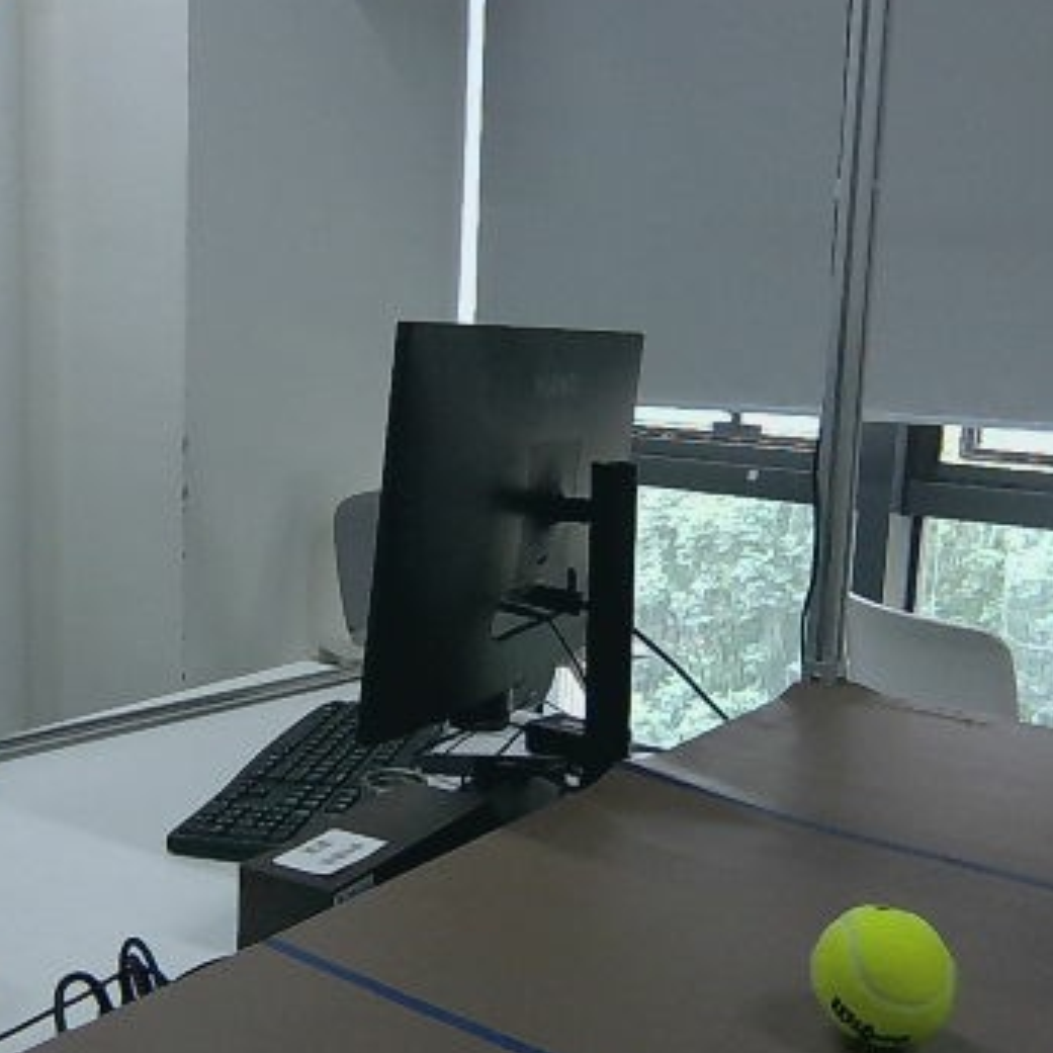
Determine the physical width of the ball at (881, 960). 7cm
